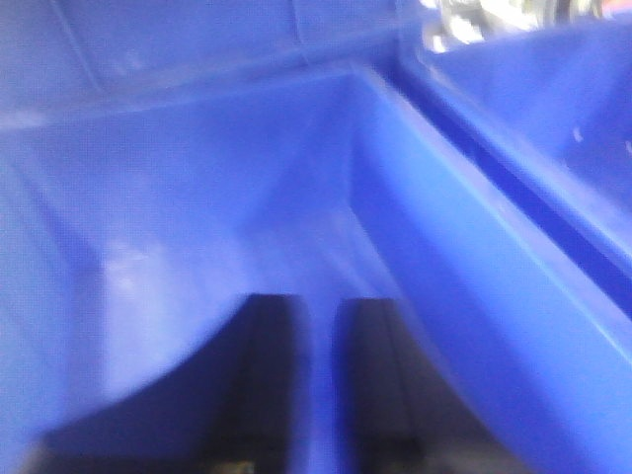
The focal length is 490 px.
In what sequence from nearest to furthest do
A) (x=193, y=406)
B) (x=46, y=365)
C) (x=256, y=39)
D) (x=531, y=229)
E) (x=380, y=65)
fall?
(x=193, y=406)
(x=531, y=229)
(x=46, y=365)
(x=256, y=39)
(x=380, y=65)

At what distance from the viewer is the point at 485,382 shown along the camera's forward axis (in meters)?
0.344

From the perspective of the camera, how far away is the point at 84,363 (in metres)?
0.420

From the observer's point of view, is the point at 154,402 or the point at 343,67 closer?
the point at 154,402

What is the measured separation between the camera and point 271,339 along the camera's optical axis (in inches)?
3.55

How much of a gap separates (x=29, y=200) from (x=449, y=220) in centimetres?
34.7

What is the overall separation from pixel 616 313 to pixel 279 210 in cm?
33.8

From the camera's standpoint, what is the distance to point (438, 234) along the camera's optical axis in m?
0.364

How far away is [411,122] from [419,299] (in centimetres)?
15.3

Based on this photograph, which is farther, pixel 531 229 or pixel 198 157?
pixel 198 157

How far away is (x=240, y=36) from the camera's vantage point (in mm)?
441

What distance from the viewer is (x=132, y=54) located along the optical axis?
424 mm

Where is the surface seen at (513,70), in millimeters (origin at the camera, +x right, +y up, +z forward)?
(224, 153, 523)

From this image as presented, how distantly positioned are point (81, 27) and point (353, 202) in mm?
304

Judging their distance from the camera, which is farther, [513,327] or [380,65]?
[380,65]

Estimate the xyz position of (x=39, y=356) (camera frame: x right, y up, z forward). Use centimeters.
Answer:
(-20.0, -10.9, 37.5)

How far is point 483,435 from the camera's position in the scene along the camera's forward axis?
0.066 metres

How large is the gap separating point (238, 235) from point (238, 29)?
0.678 feet

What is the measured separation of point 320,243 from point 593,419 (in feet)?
1.023

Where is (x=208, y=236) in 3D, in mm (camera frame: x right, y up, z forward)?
(-99, -23, 513)

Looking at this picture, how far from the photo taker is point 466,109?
39.7 cm

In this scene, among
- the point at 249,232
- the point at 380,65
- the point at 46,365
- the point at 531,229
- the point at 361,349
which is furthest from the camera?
the point at 249,232

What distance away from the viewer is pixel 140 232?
1.603ft
